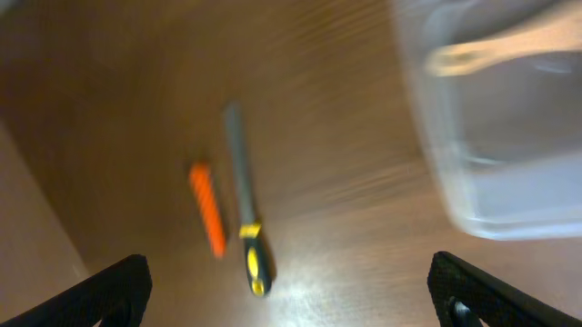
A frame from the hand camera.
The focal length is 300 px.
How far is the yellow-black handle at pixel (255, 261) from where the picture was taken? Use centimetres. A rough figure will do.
Depth: 39 centimetres.
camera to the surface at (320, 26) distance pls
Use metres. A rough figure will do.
That's 0.29 metres.
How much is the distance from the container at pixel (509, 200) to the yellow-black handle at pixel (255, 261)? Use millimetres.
My estimate is 293 millimetres.
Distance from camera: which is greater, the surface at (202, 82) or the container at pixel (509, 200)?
It would be the surface at (202, 82).
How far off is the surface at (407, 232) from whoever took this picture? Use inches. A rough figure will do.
Around 13 inches.
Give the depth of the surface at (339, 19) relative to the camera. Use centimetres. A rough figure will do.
28 centimetres or so.
